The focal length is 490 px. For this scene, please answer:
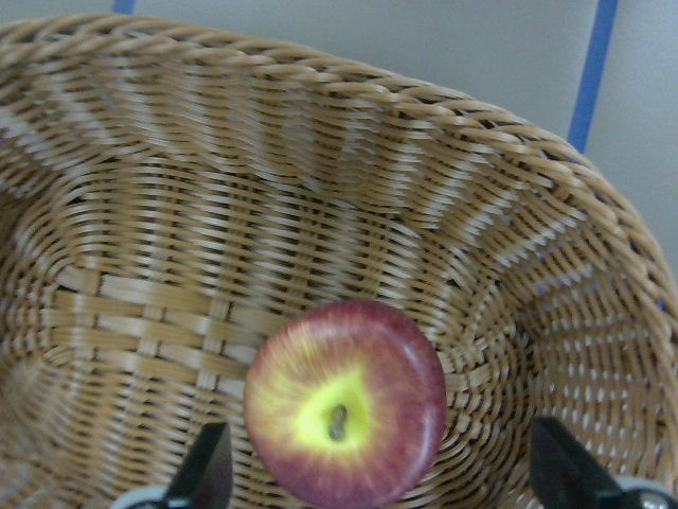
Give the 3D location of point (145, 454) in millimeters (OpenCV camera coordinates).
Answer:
(-92, 93, 230)

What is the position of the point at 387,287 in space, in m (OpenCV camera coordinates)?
(0.022, 0.016, 0.235)

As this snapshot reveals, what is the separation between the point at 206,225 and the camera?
23.3cm

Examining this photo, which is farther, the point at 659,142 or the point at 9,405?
the point at 659,142

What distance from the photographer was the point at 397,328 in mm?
168

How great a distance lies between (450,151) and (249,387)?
4.67 inches

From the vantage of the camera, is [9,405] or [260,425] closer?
[260,425]

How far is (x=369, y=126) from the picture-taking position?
197 millimetres

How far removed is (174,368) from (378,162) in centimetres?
13.4

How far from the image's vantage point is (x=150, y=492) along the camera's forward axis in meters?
0.22

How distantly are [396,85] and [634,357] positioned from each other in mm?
140

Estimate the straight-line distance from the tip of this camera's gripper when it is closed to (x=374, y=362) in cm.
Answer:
2.2

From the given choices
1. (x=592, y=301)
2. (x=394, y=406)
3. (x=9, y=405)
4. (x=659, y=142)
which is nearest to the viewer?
(x=394, y=406)

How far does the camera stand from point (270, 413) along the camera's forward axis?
0.17 meters

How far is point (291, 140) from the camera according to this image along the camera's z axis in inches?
8.32

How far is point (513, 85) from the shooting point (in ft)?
0.81

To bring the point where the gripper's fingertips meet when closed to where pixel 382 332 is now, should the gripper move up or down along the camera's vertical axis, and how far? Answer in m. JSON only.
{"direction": "up", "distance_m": 0.031}

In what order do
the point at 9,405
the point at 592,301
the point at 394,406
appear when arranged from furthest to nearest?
1. the point at 9,405
2. the point at 592,301
3. the point at 394,406

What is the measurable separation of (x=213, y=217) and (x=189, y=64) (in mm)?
71

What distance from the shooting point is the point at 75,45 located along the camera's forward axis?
0.18 meters

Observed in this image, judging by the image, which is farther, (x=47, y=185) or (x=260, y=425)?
(x=47, y=185)

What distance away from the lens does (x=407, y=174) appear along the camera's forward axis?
21.3 centimetres

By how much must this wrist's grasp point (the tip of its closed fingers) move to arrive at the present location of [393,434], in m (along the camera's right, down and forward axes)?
(0.006, 0.002, 0.003)

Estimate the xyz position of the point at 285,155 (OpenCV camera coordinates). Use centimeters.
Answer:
(-2.5, -4.4, 21.9)

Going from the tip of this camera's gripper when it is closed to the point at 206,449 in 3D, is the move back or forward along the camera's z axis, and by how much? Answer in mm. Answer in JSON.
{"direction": "back", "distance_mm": 32}

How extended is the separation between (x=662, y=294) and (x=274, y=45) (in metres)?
0.17

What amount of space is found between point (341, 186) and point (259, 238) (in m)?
0.05
